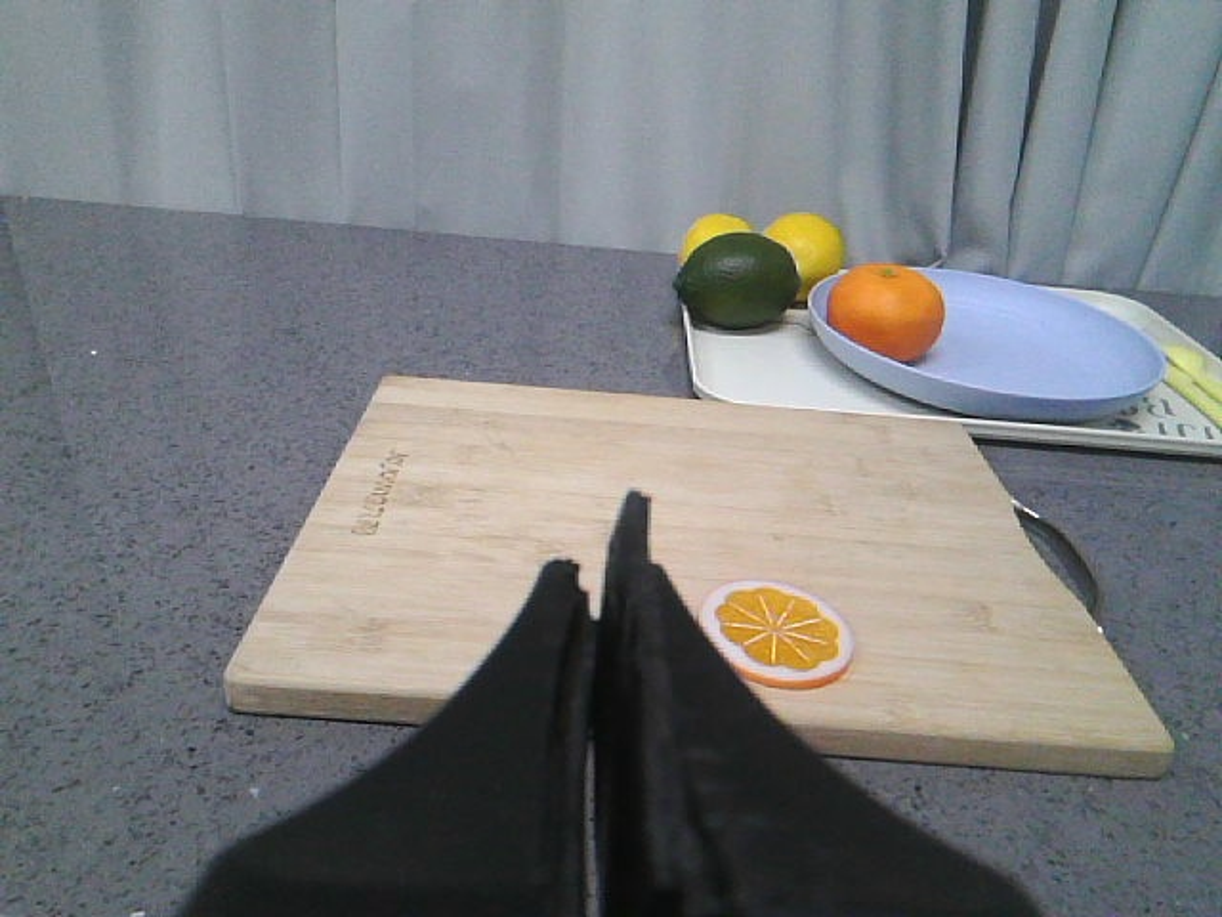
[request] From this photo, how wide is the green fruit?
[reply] 3 in
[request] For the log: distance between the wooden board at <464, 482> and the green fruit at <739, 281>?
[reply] 11 in
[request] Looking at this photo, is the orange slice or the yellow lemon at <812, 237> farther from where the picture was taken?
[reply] the yellow lemon
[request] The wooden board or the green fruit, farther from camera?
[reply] the green fruit
